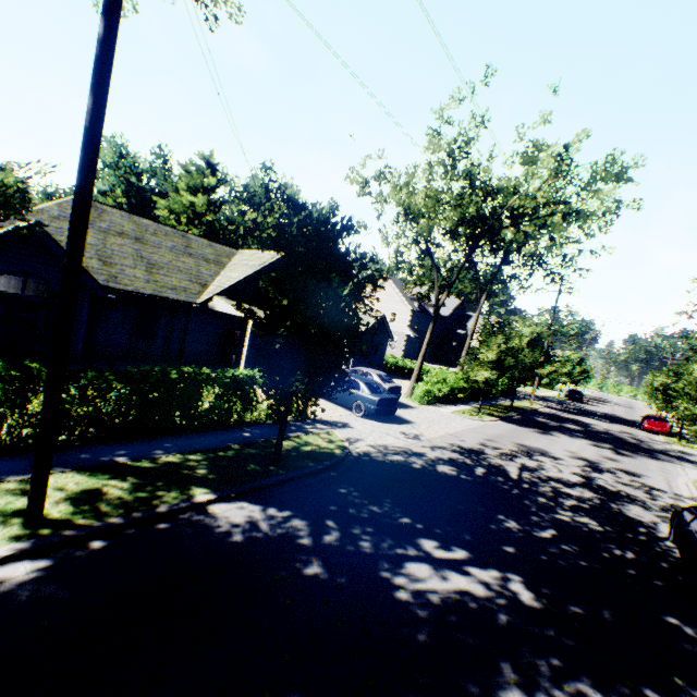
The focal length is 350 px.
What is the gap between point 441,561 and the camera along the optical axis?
658cm

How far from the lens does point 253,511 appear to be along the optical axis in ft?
22.8

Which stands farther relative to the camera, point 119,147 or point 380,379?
point 119,147

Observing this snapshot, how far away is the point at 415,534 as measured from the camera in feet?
24.0

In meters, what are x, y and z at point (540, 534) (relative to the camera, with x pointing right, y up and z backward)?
(4.65, -4.50, -8.44)

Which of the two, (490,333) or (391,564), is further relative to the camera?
(490,333)

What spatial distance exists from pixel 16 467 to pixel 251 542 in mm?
4740

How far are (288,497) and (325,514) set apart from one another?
3.15ft

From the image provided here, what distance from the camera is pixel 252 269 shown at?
21984 mm

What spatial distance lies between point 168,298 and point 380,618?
17.8 m

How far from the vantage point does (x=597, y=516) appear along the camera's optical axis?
33.6ft

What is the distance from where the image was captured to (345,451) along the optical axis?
11.0 meters

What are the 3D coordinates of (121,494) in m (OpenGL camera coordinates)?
(-4.17, -2.69, -6.40)

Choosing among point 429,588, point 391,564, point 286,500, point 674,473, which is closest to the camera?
point 429,588

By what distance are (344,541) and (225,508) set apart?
7.93 ft

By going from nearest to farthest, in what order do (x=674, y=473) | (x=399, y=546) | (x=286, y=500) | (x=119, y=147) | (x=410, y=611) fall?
(x=410, y=611) → (x=399, y=546) → (x=286, y=500) → (x=674, y=473) → (x=119, y=147)

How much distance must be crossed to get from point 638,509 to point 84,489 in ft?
51.3

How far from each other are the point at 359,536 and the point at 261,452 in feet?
12.6

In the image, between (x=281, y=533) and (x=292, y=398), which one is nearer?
(x=281, y=533)

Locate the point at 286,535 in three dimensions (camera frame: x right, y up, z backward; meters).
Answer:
(-1.13, -3.44, -6.41)

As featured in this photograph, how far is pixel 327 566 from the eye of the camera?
5.80 m

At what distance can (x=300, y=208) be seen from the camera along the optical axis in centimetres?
7762

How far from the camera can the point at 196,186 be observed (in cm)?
5119
